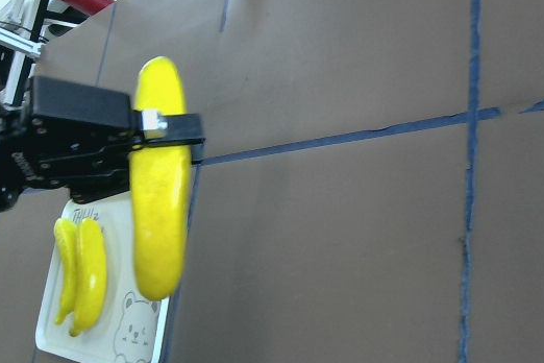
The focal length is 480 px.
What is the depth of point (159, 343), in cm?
62.6
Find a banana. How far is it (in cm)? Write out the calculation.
Location: (91, 256)
Endpoints: (86, 329), (94, 220)
Apparent size = sqrt((94 - 86)^2 + (329 - 220)^2) = 109 px
Actual size ≈ 17.4 cm
Distance = focal length * actual size / apparent size = 480 * 17.4 / 109 = 76.6 cm
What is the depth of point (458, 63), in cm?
45.1
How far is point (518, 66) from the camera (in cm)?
41.2
